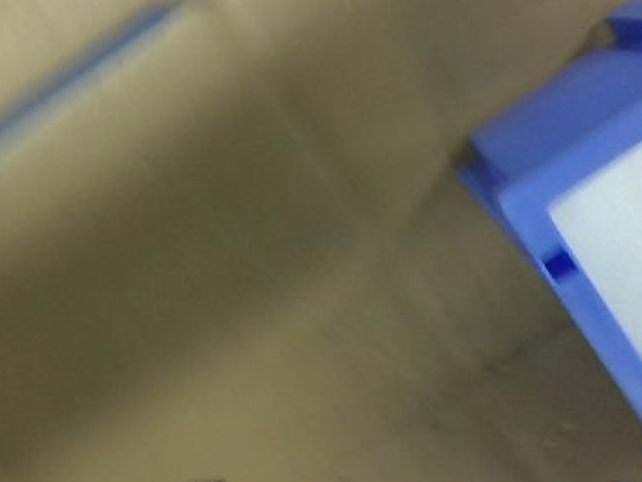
measured depth of the surface at (196, 53) (millimetres) ... 374
camera depth of the surface at (394, 234) (millimetres) ... 402
3D dist the surface at (394, 234) to the surface at (353, 167) (millimetres) ... 41
the surface at (479, 189) vs the surface at (596, 397) nearer ... surface at (479, 189)
point-to-point distance the surface at (596, 397)–the surface at (479, 189) (millimetres) ... 147
